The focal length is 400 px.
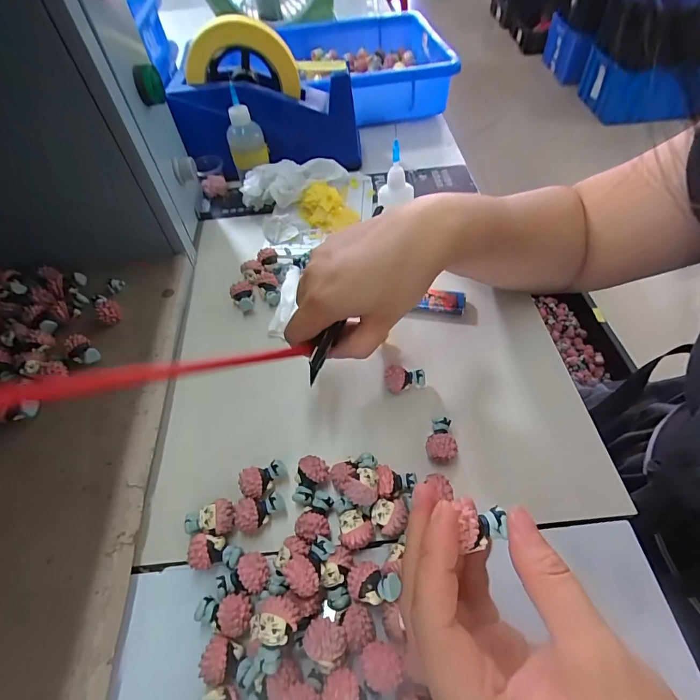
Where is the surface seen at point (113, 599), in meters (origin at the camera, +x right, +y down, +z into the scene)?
(-0.127, 0.134, 0.215)

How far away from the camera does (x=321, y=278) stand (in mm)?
234

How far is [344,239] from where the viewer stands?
0.801 feet

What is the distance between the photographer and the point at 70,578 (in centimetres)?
22.2

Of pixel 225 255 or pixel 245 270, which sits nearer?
pixel 245 270

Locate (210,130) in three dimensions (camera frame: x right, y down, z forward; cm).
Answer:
(-15.3, -24.0, 43.7)

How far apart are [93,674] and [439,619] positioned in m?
0.181

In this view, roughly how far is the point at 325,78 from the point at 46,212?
0.343 meters

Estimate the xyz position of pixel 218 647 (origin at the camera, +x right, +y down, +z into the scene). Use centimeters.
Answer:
(-6.5, 14.7, 19.7)

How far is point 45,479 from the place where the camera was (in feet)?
0.842

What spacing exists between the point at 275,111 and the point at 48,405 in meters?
0.350

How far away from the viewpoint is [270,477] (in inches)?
10.03

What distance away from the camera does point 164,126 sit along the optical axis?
14.32 inches

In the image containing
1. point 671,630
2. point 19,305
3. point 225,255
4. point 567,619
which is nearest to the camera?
point 567,619

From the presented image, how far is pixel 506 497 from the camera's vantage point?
25.2cm

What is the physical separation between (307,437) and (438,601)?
18.6 centimetres

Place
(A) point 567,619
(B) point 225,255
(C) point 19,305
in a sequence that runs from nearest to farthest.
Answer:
1. (A) point 567,619
2. (C) point 19,305
3. (B) point 225,255

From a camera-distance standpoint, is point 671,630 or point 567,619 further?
point 671,630

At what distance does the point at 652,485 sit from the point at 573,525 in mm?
101

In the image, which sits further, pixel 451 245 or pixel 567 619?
pixel 451 245

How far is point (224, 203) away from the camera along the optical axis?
1.515 feet

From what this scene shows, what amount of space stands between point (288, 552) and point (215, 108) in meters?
0.435

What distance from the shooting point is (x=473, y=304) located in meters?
0.342
